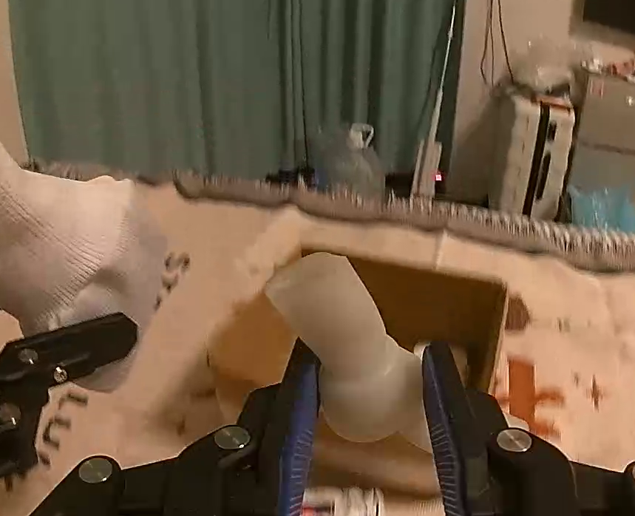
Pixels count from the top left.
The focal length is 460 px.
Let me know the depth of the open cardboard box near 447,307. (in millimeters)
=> around 448 mm
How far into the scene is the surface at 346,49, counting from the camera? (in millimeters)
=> around 2121 mm
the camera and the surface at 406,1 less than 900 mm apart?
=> no
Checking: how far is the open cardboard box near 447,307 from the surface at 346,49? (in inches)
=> around 78.8 in
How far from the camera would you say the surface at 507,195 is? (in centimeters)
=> around 179.0 cm
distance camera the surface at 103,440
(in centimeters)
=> around 40.9 cm
